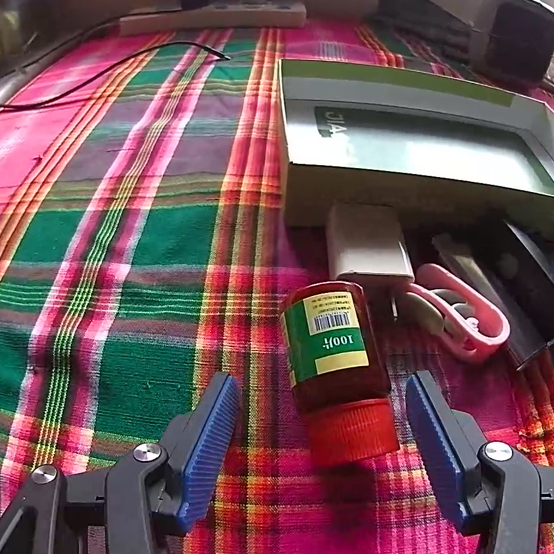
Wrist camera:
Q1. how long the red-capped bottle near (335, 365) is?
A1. Around 5.6 cm long.

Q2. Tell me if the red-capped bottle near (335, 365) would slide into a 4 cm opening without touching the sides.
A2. Yes

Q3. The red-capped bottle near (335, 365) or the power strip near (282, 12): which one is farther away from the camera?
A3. Looks like the power strip.

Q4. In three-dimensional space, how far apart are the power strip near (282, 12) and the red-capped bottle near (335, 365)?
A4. About 47.6 cm, straight-line.

